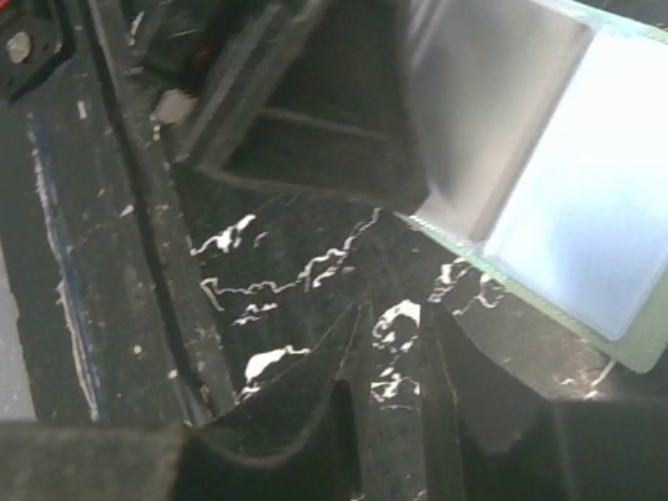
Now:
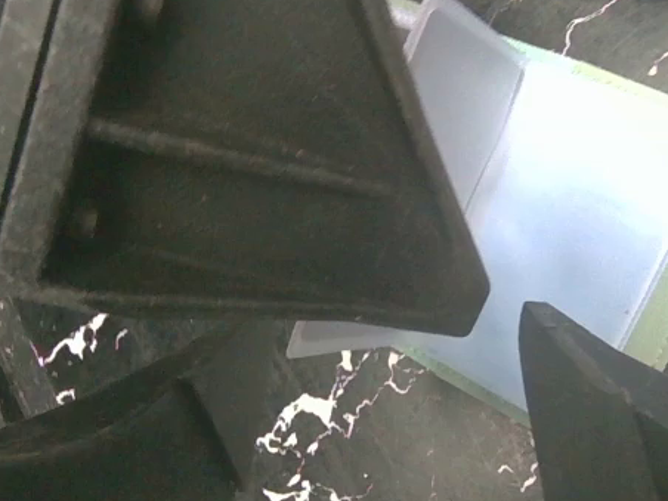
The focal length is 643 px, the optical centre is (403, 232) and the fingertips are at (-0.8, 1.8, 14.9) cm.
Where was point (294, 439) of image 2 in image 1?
[392, 337]
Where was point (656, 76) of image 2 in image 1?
out of view
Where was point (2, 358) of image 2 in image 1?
[159, 251]
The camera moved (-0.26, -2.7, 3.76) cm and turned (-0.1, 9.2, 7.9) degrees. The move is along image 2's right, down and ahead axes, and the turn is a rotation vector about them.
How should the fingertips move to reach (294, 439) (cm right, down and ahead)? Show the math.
In image 1: (392, 337)
Lens distortion: small
Without the rotation = (392, 337) rotated by (0.1, -9.2, -7.9) degrees = (303, 345)
Shift in y = 345 - 439 = -94 px
Pixels from centre = 345 - 232 = 113 px
Depth = (focal length * move down - pixels from centre * move ahead) / shift = (643 * (-2.7) - 113 * 3.76) / (-94) = (-1736.1 - 424.88) / (-94) = -2160.98 / (-94) = 23.0 cm
Right of the camera = (x - centre x) * depth / focal length = (294 - 403) * 23.0 / 643 = -3.9 cm
Down from the camera = (y - centre y) * depth / focal length = (439 - 232) * 23.0 / 643 = 7.4 cm
Offset = (right, down, depth) - fingertips = (-3.9, 7.4, 23.0) - (-0.8, 1.8, 14.9) = (-3.1, 5.6, 8.1) cm
If I closed now, would that point be between the fingertips? no
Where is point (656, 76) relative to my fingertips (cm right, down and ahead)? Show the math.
In image 1: out of view, so can't triangulate
Estimated depth ≈ 18.4 cm
Right of the camera = (x - centre x) * depth / focal length = (656 - 403) * 18.4 / 643 = 7.2 cm
Down from the camera = (y - centre y) * depth / focal length = (76 - 232) * 18.4 / 643 = -4.5 cm
Offset = (right, down, depth) - fingertips = (7.2, -4.5, 18.4) - (-0.8, 1.8, 14.9) = (8.0, -6.3, 3.5) cm
If I closed now, would that point be between the fingertips? no
